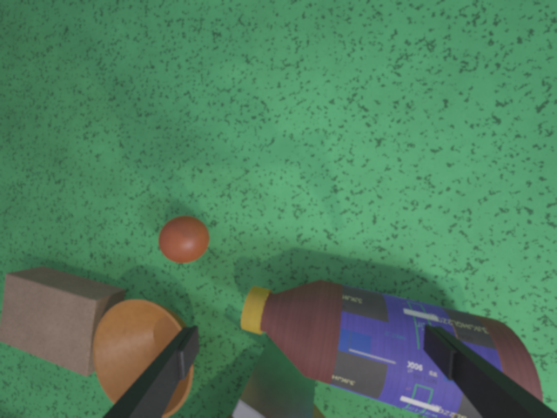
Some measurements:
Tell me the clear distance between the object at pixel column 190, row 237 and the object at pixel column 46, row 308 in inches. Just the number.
3.1
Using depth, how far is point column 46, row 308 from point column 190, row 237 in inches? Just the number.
6.7
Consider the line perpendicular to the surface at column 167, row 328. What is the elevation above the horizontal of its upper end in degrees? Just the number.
90
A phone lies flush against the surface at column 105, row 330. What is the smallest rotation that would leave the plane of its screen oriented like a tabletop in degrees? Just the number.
60
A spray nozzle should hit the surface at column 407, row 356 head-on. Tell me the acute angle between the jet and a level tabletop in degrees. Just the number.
69
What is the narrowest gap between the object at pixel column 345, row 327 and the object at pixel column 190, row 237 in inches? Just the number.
2.1
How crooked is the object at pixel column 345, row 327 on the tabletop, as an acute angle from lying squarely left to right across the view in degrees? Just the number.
9
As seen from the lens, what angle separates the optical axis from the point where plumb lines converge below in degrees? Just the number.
13
